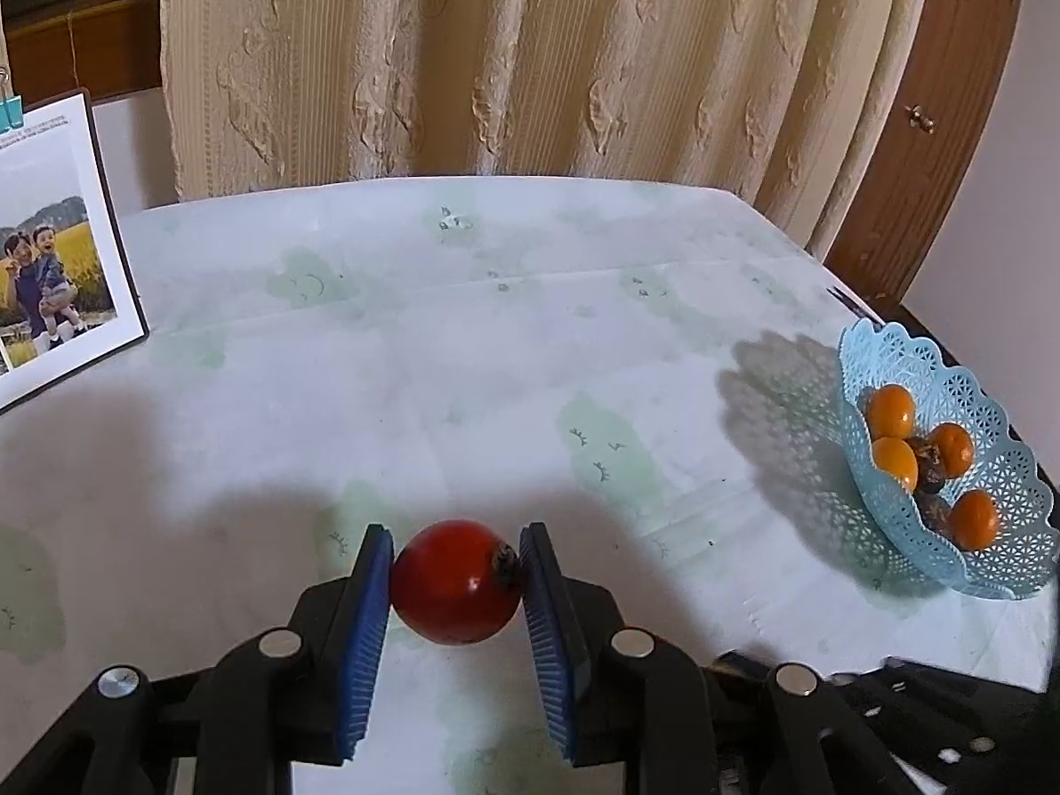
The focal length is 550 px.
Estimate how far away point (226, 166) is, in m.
0.530
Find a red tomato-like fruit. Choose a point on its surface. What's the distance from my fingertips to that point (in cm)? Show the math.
Where the fingertips would meet: at (455, 542), depth: about 13.1 cm
Red tomato-like fruit: at (453, 590), depth: about 11.4 cm
Ahead = object depth - fingertip depth = 11.4 - 13.1 = -1.7 cm
Right of the fingertips: about 0.0 cm
Down from the fingertips: about 0.6 cm
Distance = sqrt(ahead^2 + right^2 + down^2) = sqrt((-1.7)^2 + 0.0^2 + 0.6^2) = 1.8 cm
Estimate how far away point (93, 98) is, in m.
0.441
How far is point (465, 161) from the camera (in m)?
0.582
